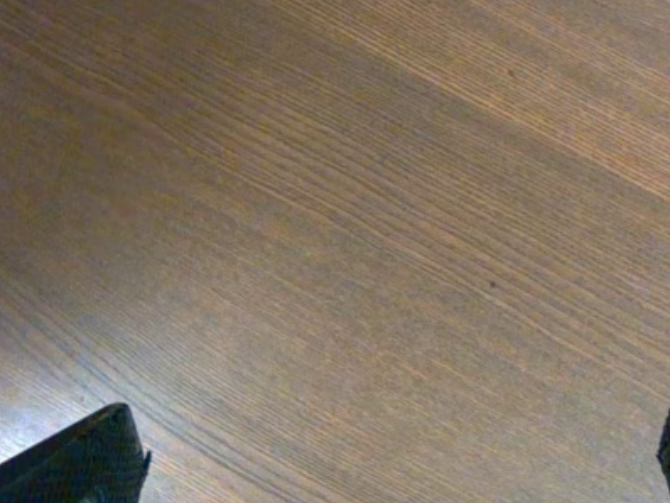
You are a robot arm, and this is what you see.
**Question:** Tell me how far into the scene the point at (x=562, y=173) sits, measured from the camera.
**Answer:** 315 mm

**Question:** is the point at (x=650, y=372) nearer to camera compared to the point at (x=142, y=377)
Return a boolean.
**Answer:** true

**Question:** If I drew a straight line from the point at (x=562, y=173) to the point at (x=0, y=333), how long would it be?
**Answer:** 378 mm

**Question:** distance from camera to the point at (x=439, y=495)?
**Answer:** 326 mm

